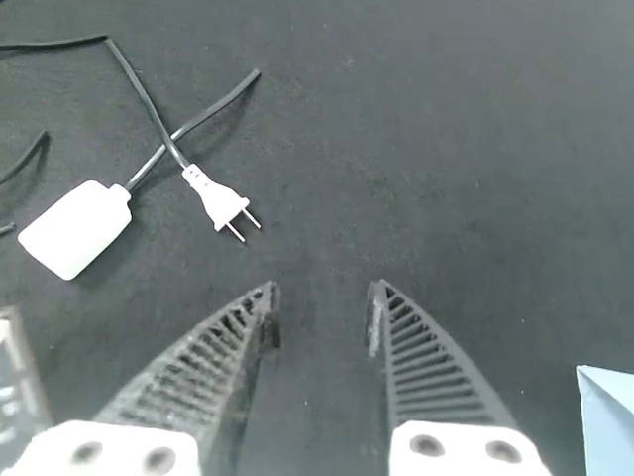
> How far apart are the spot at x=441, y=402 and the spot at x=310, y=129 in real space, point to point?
225 millimeters
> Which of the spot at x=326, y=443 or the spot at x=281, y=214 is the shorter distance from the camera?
the spot at x=326, y=443
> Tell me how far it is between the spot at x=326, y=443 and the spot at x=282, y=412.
26 millimeters
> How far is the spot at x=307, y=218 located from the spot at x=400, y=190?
62 millimeters
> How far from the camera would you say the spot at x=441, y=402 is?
88 millimeters
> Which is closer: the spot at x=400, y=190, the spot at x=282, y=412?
the spot at x=282, y=412
